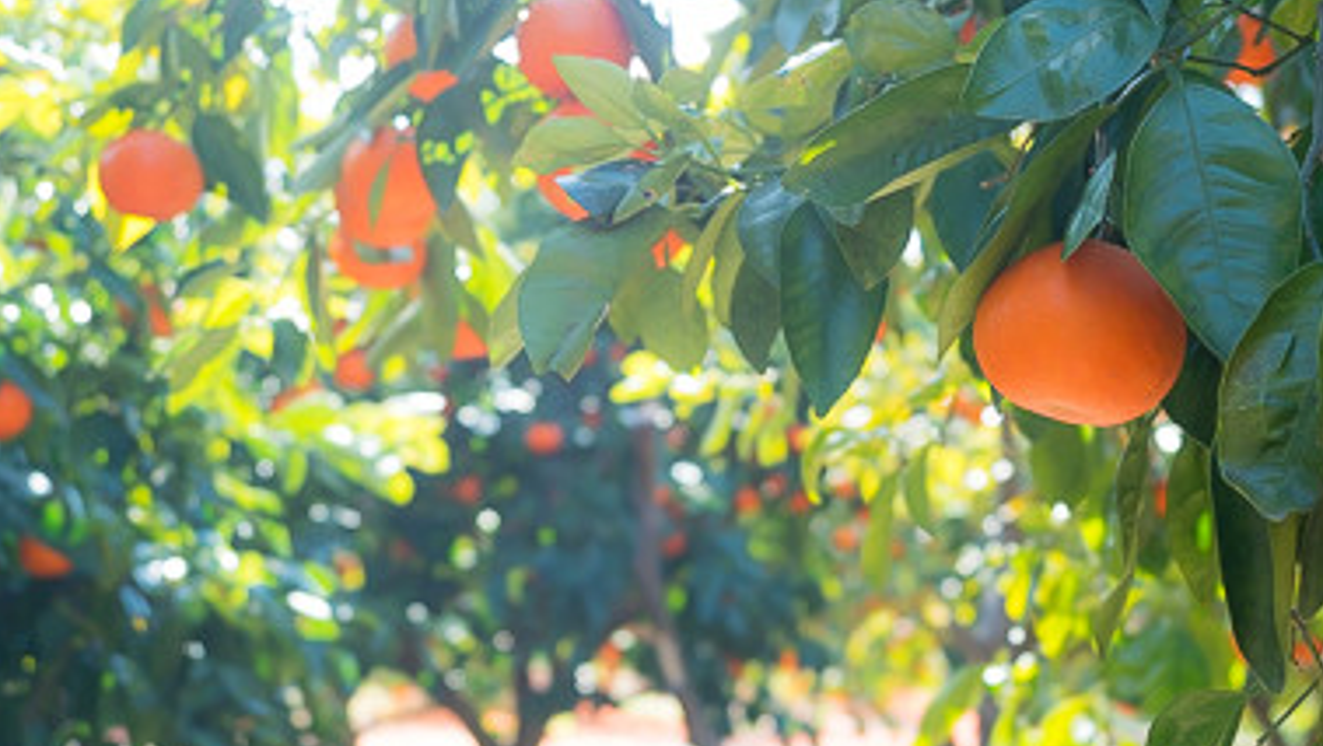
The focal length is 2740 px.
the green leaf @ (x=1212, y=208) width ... 58mm
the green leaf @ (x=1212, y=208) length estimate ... 91mm
